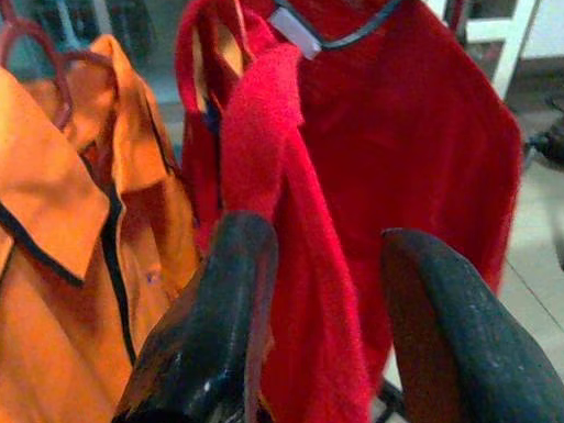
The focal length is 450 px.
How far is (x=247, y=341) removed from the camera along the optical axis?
0.065m

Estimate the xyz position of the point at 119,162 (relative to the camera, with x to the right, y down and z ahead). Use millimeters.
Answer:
(-110, -34, 303)

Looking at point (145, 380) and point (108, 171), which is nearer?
point (145, 380)

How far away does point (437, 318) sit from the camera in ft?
0.226

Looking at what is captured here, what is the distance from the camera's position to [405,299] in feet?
0.281

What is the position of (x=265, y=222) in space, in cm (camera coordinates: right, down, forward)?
(-0.3, 0.2, 9.2)

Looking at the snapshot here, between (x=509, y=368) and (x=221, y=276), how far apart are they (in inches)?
1.69

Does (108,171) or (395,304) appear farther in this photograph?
(108,171)

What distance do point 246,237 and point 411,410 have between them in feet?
0.139

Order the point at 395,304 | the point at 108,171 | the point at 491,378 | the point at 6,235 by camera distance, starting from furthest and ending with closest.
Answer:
the point at 108,171 > the point at 6,235 > the point at 395,304 > the point at 491,378

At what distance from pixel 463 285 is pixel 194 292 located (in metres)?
0.043

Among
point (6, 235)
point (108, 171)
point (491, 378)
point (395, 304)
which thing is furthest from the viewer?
point (108, 171)

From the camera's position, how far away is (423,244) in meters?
0.084

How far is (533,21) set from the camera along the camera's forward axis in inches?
43.58

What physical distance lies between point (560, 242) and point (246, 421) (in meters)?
1.285

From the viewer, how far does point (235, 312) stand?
0.066 meters

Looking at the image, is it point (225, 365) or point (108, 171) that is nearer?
point (225, 365)

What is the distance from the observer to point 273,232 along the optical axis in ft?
0.309

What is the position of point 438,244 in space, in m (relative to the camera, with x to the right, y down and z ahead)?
(0.029, 0.006, 0.083)

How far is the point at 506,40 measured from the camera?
1131 mm

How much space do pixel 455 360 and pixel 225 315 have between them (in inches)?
1.29

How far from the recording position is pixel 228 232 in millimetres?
85
